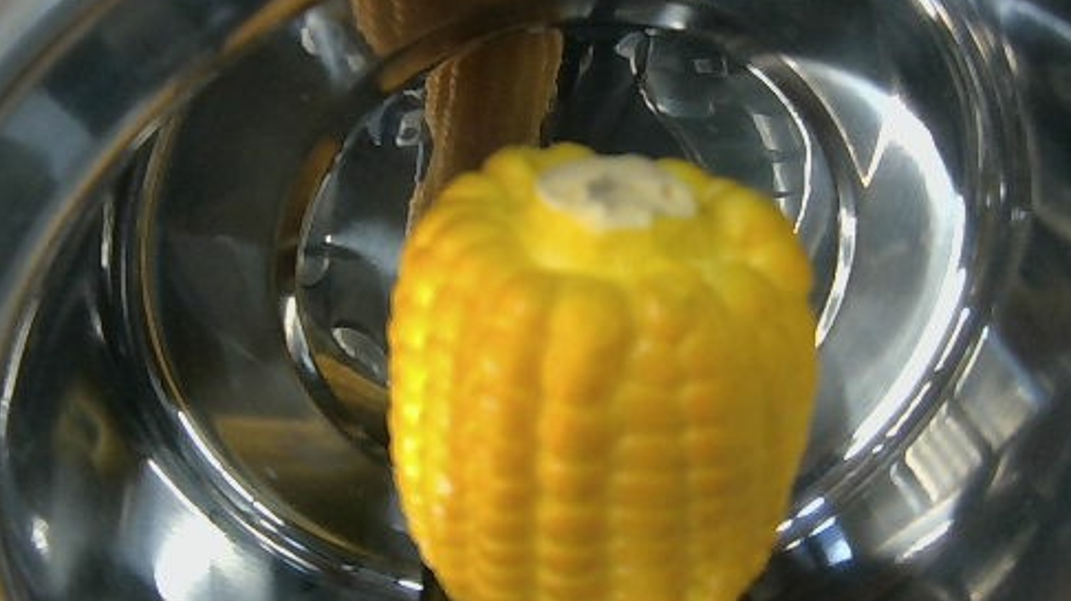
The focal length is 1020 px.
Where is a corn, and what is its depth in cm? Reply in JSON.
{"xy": [604, 364], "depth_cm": 10.3}
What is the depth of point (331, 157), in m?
0.21
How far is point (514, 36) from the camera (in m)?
0.20
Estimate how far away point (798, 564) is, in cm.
24.0
